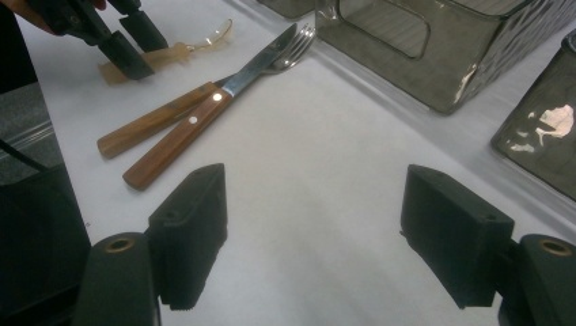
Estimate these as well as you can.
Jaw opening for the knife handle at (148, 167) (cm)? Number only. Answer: 1.6
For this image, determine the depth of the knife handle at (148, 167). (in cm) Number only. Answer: 19.7
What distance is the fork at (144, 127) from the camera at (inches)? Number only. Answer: 8.6
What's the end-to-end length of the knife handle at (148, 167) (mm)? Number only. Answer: 95
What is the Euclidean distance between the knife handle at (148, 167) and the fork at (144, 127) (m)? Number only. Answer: 0.039
